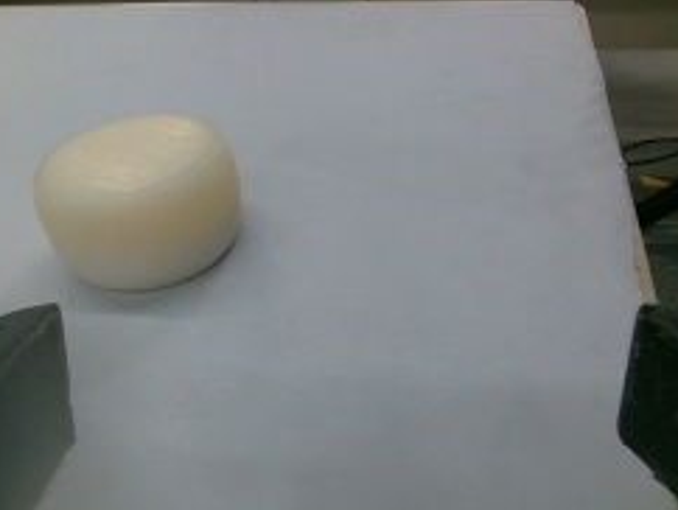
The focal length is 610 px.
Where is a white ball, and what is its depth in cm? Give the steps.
Position in the image: (135, 183)
Opposite edges: (46, 227), (237, 179)
Size in the image = √((237 − 46)² + (227 − 179)²) = 197 px
True size ≈ 6.1 cm
Distance = focal length × true size ÷ size in the image = 610 × 6.1 ÷ 197 = 18.9 cm
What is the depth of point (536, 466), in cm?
14.0
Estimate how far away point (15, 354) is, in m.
0.08
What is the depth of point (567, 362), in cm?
16.2
